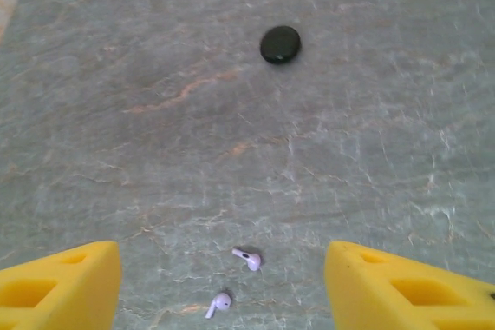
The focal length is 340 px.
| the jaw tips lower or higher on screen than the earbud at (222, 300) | higher |
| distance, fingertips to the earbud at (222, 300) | 28.8 centimetres |
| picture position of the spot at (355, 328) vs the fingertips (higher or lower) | lower |
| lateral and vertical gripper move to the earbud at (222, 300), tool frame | right 0.1 centimetres, then down 23.6 centimetres |
